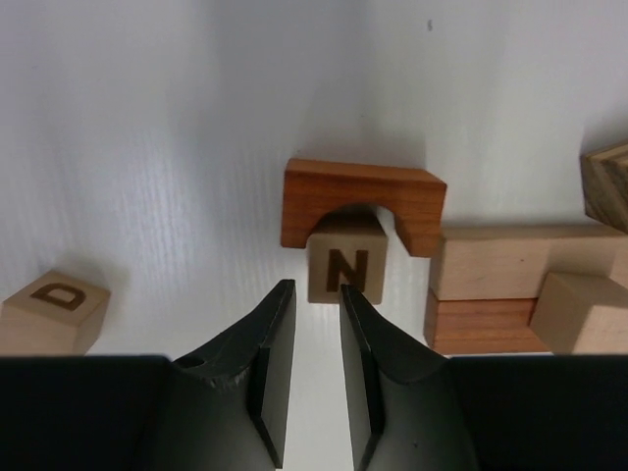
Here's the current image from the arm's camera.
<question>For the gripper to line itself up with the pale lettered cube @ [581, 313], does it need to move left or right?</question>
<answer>right</answer>
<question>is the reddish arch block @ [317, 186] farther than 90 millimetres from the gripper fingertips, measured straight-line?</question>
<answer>no</answer>
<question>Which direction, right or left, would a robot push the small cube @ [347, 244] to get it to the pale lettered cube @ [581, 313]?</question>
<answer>right</answer>
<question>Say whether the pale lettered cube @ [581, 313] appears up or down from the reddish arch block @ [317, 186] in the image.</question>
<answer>down</answer>
